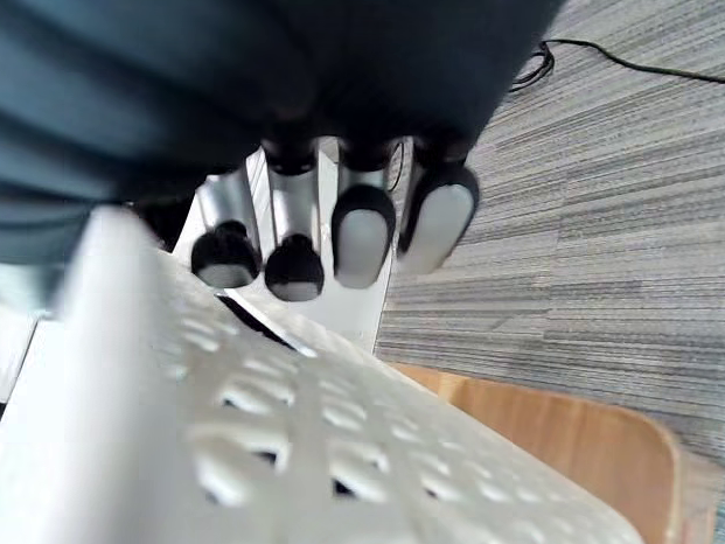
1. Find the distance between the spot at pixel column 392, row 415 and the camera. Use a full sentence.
The camera is separated from the spot at pixel column 392, row 415 by 0.110 meters.
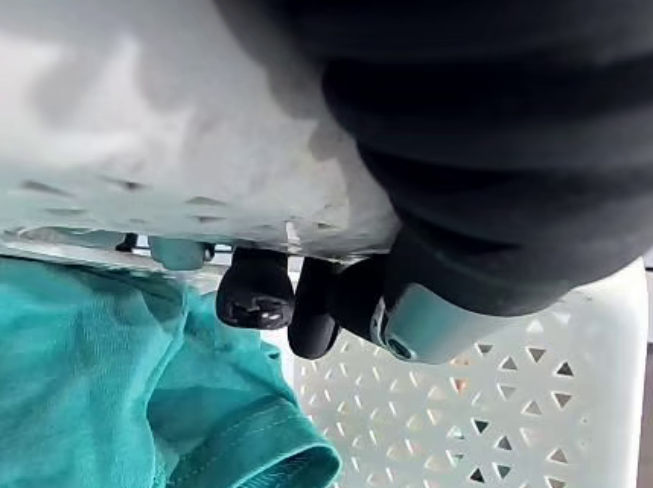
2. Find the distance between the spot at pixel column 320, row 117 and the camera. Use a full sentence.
The camera is separated from the spot at pixel column 320, row 117 by 0.062 meters.
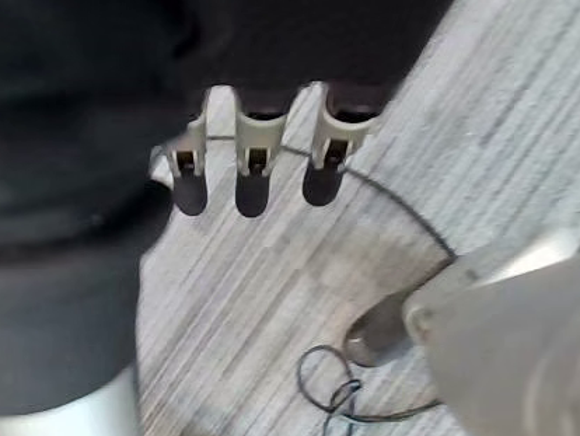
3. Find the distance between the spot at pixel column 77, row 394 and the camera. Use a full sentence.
The camera is separated from the spot at pixel column 77, row 394 by 0.055 meters.
